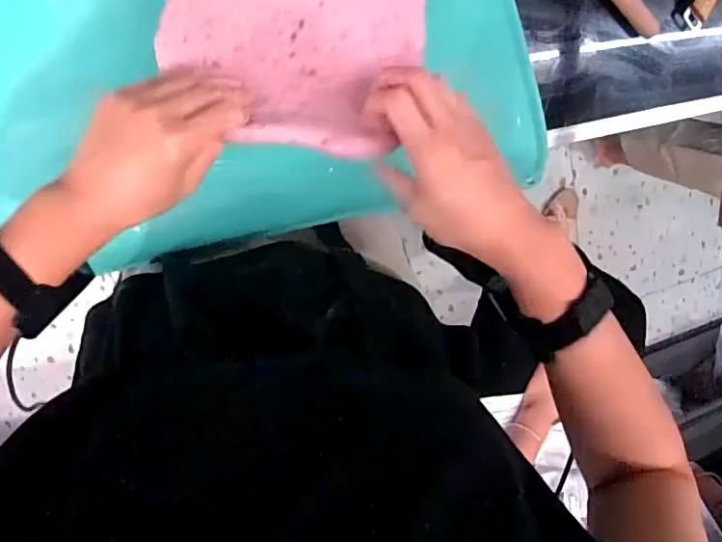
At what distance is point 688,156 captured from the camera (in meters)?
1.26

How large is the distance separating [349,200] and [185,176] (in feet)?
0.69

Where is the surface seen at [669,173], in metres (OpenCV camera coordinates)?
(0.754, -0.218, 1.269)

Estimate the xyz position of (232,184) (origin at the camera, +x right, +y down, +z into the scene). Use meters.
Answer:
(-0.115, -0.078, 0.524)

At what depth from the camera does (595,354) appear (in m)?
0.37

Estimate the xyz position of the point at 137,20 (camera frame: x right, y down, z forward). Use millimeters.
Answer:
(-187, -223, 462)

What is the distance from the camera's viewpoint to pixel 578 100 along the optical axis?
0.58 meters

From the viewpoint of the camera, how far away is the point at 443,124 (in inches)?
15.04

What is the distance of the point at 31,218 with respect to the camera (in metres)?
0.33

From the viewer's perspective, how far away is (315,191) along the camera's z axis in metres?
0.54

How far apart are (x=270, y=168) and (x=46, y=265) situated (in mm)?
237

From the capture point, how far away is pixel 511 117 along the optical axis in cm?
55.6

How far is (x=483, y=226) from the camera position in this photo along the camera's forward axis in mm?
381

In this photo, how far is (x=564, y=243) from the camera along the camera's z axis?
1.265 ft
